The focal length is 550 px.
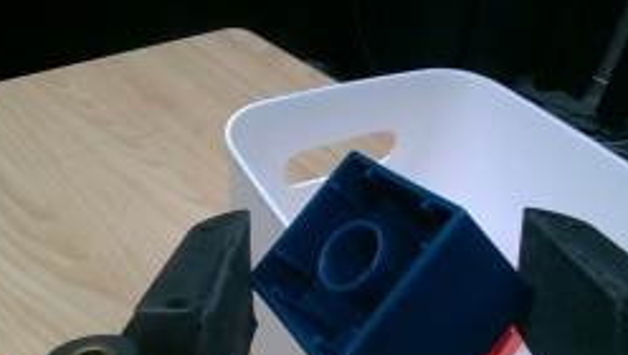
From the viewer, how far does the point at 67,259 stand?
37.9 centimetres

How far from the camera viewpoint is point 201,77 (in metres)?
0.60

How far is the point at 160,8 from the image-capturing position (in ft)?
4.26

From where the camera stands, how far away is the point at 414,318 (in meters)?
0.08

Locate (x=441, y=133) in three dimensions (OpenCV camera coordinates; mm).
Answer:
(83, -28, 355)

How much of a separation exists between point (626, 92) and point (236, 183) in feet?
6.57

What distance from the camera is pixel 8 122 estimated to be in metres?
0.50

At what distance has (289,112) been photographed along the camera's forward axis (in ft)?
0.97

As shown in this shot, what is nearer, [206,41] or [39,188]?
[39,188]

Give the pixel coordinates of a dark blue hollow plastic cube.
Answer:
[388, 287]

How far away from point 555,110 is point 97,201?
193.4 centimetres

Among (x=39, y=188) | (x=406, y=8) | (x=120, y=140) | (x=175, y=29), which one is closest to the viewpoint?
(x=39, y=188)

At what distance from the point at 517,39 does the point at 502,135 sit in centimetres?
166.7

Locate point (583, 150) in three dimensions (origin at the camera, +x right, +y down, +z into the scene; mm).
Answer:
(145, -14, 289)

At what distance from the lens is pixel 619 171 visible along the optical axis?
0.901ft

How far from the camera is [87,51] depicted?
1.21 metres

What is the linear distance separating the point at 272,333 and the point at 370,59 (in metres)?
1.50

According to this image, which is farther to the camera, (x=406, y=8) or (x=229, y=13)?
(x=406, y=8)
